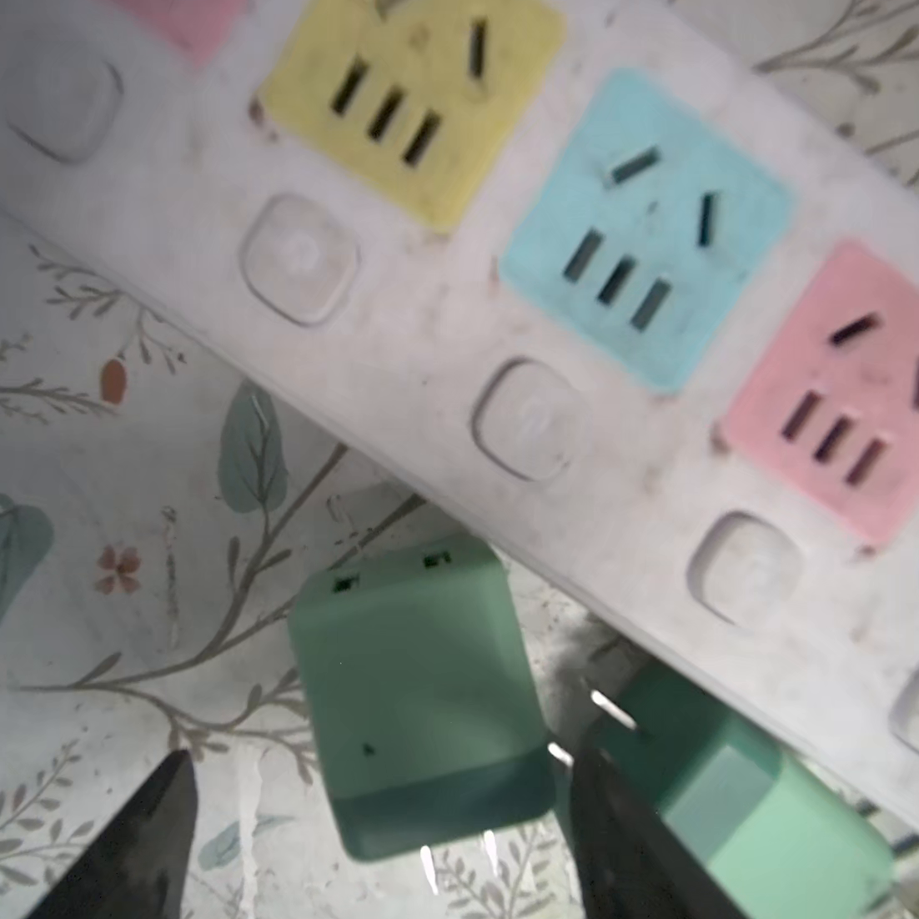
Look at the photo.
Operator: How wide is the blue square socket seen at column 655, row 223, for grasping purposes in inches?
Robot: It's about 1.3 inches across.
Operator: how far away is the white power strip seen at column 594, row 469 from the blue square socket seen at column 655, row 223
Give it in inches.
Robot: About 1.4 inches, straight-line.
